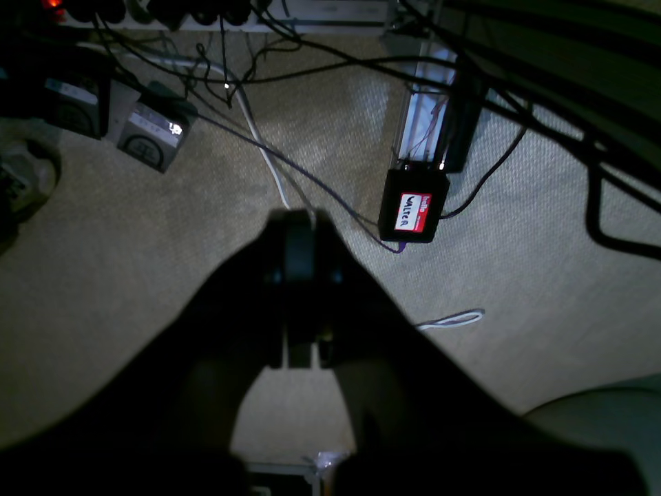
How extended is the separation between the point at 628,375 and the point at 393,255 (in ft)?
2.35

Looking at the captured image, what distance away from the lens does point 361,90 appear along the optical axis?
620 mm

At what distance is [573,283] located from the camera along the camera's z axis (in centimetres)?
83.9

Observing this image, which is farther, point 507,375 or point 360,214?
point 507,375

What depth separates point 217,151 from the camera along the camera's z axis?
0.67 meters

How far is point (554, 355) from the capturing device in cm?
96.9

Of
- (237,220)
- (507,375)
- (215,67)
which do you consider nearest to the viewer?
(215,67)

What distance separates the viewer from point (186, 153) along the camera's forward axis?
26.29 inches

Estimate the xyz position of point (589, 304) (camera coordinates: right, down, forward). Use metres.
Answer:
(0.566, 0.125, 0.873)

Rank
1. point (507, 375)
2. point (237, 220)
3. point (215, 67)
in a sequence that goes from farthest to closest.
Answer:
point (507, 375), point (237, 220), point (215, 67)

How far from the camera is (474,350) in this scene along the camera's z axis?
96.4cm

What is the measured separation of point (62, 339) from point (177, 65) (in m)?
0.81

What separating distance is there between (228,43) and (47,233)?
1.884 feet

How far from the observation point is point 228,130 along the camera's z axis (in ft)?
2.11

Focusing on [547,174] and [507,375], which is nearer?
[547,174]

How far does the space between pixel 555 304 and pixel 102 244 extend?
100.8 cm

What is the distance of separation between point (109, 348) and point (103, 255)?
0.32 metres

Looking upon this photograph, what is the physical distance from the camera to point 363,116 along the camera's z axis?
2.118 feet

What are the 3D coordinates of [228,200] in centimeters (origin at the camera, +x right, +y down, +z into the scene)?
(-20.4, -9.5, 72.8)

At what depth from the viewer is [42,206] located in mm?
720

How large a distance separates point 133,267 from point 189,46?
499 mm

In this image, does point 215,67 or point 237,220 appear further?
point 237,220

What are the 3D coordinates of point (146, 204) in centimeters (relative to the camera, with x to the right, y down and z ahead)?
(-37.5, -8.8, 72.9)
